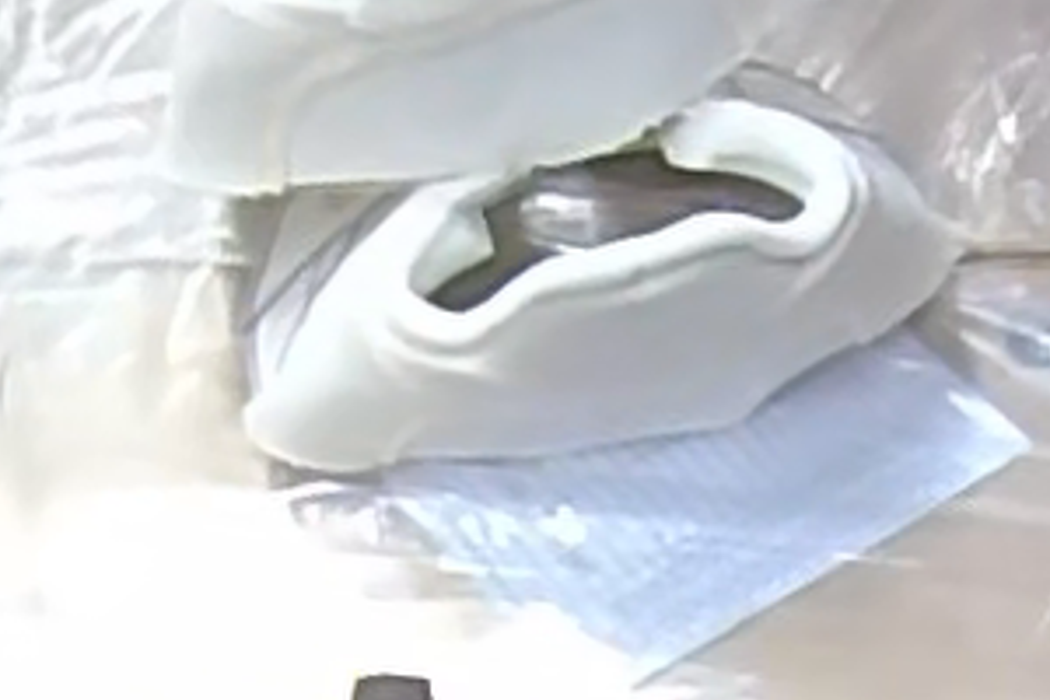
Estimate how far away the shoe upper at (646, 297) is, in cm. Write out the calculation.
Opposite edges: (244, 428), (944, 220)
True size ≈ 19.2 cm
Size in pixels = √((944 - 244)² + (428 - 220)²) = 730 px
Focal length ≈ 2170 px
Distance from the camera = focal length · true size / size in pixels = 2170 · 19.2 / 730 = 57.1 cm
